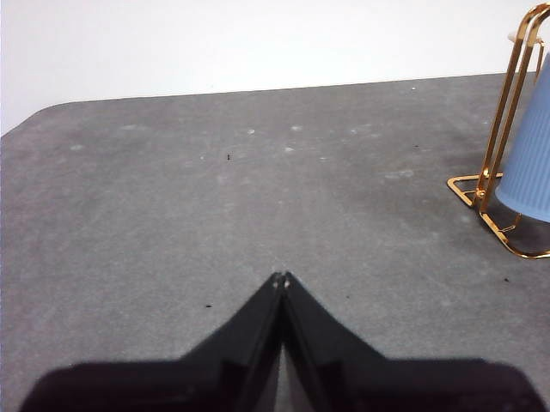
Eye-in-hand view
**Question:** Q: distance between the spot at (403,161) and the spot at (53,321) in cm?
**Answer:** 37.7 cm

**Question:** Looking at this photo, what's the depth of the spot at (53,321) in cm?
**Answer:** 28.2 cm

**Question:** Can you measure the spot at (354,114) to the spot at (359,315) in cm?
**Answer:** 39.1 cm

**Question:** When you look at this photo, can you tell me which of the two, the spot at (188,75) or the spot at (403,161), is positioned farther away from the camera that took it?
**Answer:** The spot at (188,75)

**Question:** Of the spot at (238,170) and the spot at (354,114), which lies nearer to the camera?
**Answer:** The spot at (238,170)

**Question:** What's the distance from my viewpoint to the spot at (359,315) in cm?
**Answer:** 27.2 cm

